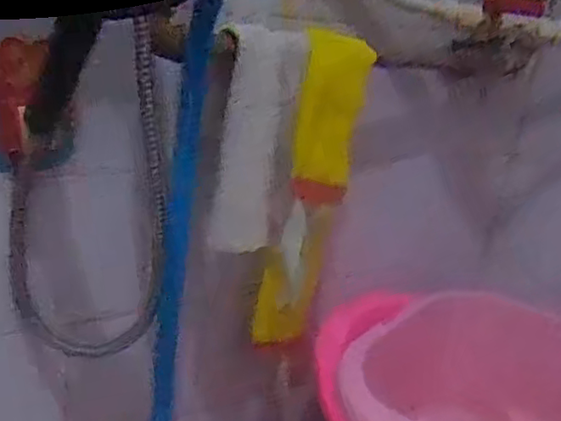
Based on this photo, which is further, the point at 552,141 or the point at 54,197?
the point at 552,141

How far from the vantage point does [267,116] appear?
21.98 inches

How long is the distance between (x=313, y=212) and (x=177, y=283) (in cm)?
13.7

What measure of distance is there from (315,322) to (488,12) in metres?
0.399

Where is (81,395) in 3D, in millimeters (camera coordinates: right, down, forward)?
(-208, 194, 669)

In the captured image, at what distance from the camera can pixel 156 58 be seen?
491 millimetres

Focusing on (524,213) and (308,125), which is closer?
(308,125)

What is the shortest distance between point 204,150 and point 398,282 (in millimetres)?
391

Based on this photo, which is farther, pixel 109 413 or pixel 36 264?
pixel 109 413

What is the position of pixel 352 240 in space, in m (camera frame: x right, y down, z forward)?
(0.088, 0.037, 0.800)

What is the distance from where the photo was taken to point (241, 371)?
2.545ft

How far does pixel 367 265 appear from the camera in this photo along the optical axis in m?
0.820

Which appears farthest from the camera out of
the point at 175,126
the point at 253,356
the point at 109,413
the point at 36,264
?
the point at 253,356

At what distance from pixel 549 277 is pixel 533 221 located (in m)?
0.077

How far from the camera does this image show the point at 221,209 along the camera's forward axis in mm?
576

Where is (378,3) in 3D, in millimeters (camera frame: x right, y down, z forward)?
(103, -216, 686)

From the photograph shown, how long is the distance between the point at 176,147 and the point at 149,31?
93mm

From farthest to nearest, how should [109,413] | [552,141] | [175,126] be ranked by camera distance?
[552,141], [109,413], [175,126]

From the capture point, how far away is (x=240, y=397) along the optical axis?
2.597 ft

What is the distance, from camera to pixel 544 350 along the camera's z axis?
791 millimetres

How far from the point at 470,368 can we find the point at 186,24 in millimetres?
578

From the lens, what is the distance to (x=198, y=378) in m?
0.762

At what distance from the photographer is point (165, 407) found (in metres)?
0.606
